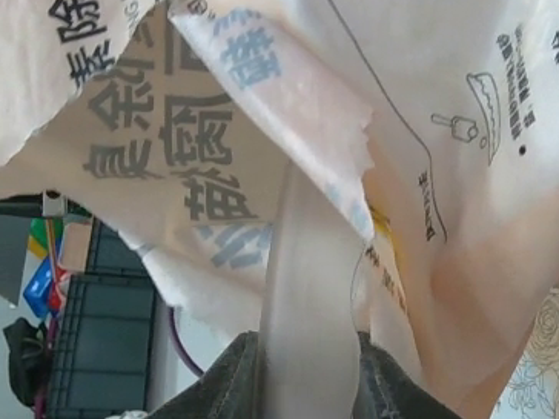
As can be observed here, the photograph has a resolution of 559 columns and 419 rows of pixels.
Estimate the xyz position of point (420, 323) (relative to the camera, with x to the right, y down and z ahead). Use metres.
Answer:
(0.033, 0.027, 0.139)

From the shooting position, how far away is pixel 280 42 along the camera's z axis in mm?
140

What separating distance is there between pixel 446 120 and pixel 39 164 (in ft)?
0.334

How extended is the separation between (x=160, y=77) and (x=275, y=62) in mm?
33

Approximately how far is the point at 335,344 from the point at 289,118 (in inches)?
1.98

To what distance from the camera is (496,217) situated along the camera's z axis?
0.131 m

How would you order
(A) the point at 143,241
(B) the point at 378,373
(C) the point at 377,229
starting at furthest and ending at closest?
(A) the point at 143,241 → (C) the point at 377,229 → (B) the point at 378,373

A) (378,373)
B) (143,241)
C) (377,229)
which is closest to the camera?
(378,373)

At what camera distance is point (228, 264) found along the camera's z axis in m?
0.175

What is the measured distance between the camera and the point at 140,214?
171 millimetres

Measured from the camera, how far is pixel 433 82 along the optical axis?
0.143m

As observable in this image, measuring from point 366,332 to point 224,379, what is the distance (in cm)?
3.9

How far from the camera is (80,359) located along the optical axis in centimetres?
227.6

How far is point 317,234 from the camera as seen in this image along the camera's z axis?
144 mm

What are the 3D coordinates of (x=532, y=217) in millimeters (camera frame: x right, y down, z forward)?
(52, 2, 121)

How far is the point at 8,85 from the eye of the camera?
14.8 cm

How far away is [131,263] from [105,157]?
2.481 meters

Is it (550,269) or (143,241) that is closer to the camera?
(550,269)

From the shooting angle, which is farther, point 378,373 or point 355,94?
point 355,94

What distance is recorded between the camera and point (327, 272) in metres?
0.140

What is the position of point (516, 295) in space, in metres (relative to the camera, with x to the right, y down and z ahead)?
(0.053, 0.019, 0.132)

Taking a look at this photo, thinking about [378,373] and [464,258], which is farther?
[464,258]
